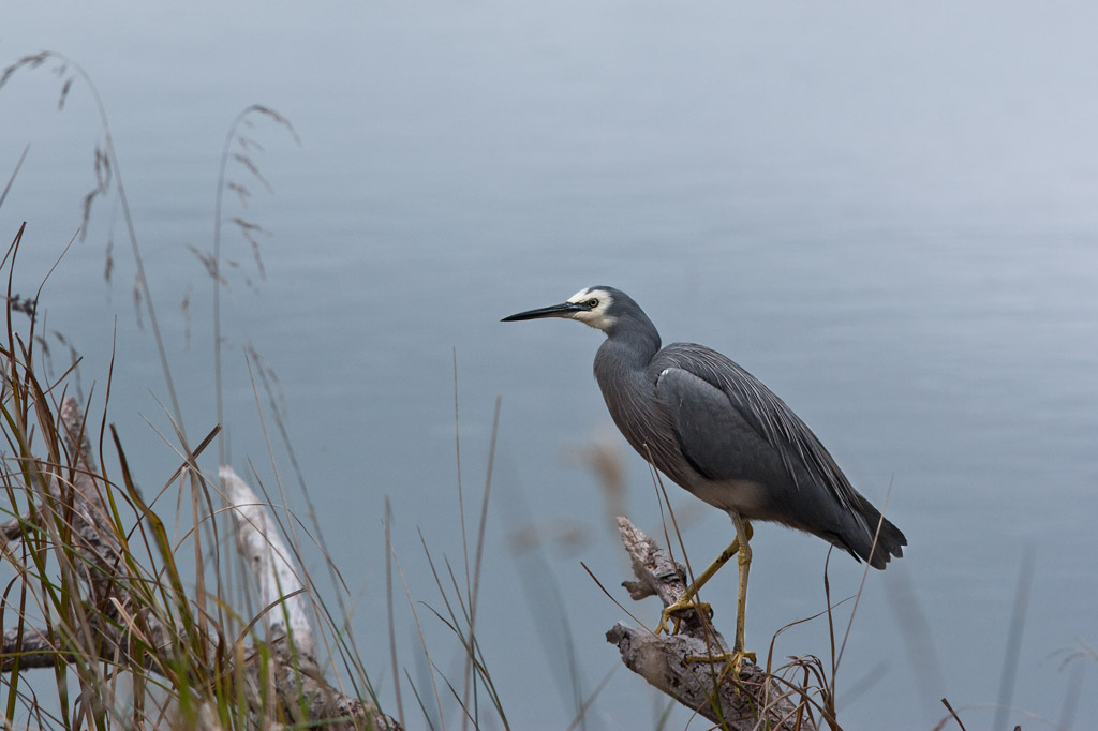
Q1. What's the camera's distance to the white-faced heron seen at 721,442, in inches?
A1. Approx. 68.3 inches.

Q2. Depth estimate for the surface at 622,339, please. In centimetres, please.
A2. Approx. 180.2 centimetres.

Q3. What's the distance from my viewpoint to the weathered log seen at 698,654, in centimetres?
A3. Approx. 154.8 centimetres.

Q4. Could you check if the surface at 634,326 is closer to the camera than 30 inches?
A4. No.

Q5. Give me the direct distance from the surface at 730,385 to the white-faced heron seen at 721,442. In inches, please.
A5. Approx. 2.5 inches.

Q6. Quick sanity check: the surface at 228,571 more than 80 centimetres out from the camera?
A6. Yes.

